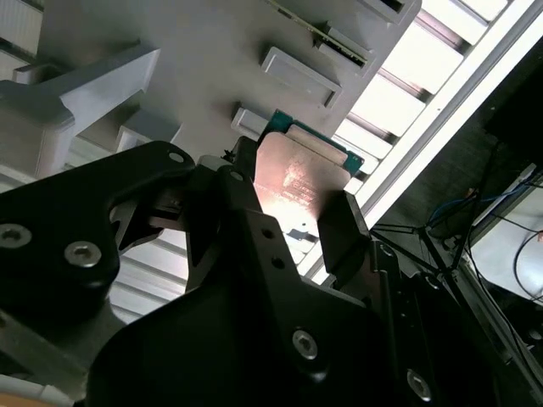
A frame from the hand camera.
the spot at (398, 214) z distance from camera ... 134cm
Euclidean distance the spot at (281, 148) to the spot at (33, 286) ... 10cm
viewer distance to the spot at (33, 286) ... 6cm
